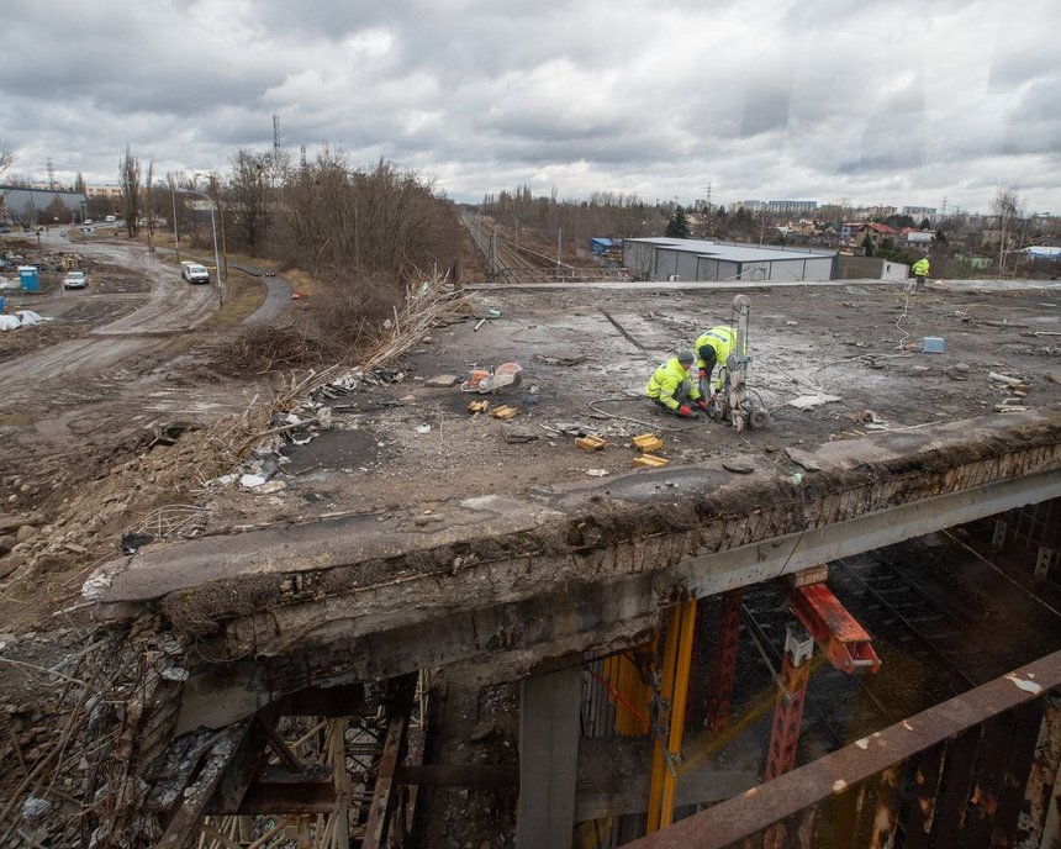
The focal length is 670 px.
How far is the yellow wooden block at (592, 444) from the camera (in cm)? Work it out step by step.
Edge pixels: (574, 440), (605, 447)
Physical size ≈ 29.0 cm
Size in the image = √((605 - 574)² + (447 - 440)²) = 32 px
Depth = focal length × physical size / size in the image = 670 × 29.0 / 32 = 607.2 cm
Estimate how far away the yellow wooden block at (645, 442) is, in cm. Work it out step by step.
Edge pixels: (631, 443), (663, 443)
Physical size ≈ 29.6 cm
Size in the image = 663 - 631 = 32 px
Depth = focal length × physical size / size in the image = 670 × 29.6 / 32 = 619.8 cm
